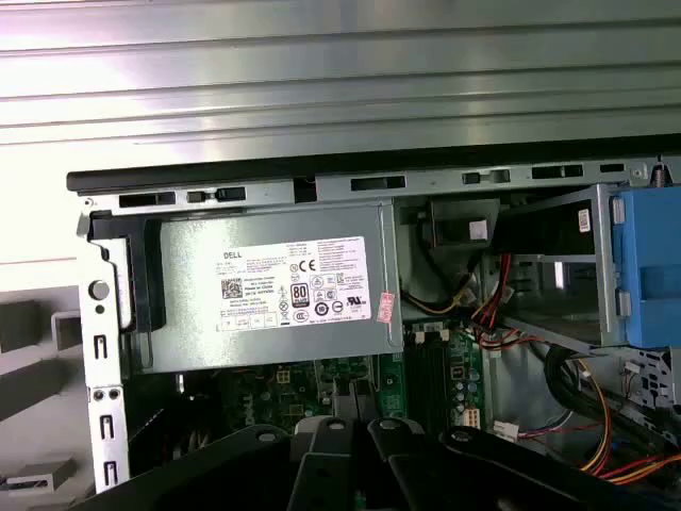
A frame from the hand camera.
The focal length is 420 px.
camera range to the surface at x=57, y=225 - 36.3 centimetres
the surface at x=149, y=342 observed depth - 21.1 centimetres
less depth (the surface at x=635, y=224 vs the surface at x=265, y=391) - The surface at x=635, y=224
less depth (the surface at x=583, y=398 vs the surface at x=669, y=145) - The surface at x=669, y=145
range to the surface at x=180, y=119 - 36.5 centimetres
line length the surface at x=57, y=225 to the surface at x=669, y=145 - 44.2 centimetres
